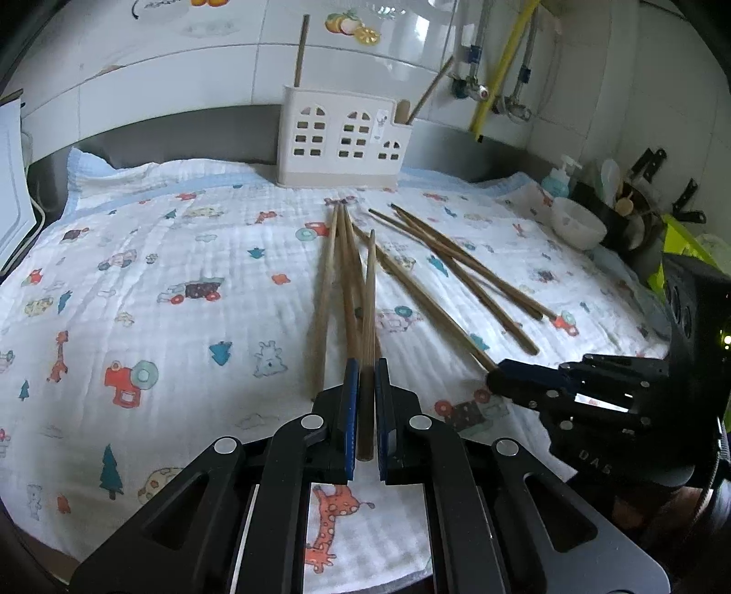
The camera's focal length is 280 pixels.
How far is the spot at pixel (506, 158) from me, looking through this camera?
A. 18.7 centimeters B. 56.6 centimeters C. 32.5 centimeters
B
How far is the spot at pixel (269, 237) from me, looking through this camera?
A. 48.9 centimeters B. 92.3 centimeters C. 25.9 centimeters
C
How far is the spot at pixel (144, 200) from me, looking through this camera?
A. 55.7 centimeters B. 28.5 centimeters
B
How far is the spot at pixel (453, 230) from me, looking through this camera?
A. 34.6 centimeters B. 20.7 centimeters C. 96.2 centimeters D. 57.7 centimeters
A
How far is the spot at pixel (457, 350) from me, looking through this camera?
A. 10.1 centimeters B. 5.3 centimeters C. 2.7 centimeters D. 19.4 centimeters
D
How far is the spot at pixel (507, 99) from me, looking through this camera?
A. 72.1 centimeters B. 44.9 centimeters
B
